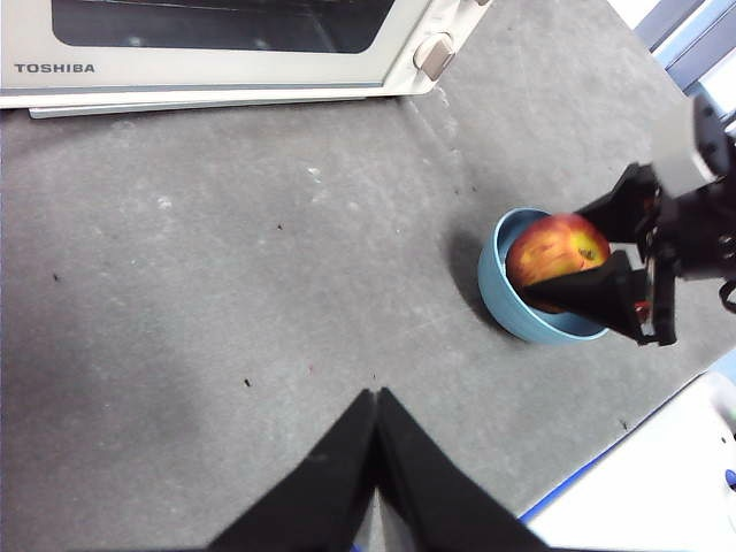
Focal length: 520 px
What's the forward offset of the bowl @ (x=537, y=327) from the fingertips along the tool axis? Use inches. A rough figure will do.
10 in
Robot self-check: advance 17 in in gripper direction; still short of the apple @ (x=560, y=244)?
No
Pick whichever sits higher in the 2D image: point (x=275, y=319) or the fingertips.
Point (x=275, y=319)
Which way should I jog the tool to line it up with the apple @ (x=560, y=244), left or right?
Right
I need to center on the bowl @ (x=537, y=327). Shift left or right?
Right
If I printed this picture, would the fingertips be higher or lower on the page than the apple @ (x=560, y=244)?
Lower
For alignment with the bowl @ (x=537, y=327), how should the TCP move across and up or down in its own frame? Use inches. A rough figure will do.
Right: 5 in, down: 4 in
